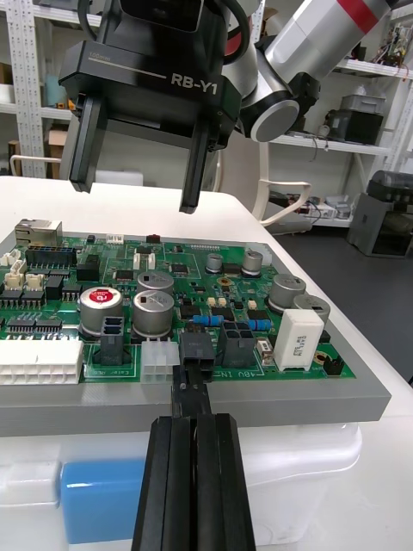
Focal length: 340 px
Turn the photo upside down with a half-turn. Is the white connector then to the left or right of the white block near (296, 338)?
right
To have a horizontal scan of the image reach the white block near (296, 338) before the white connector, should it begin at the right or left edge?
right
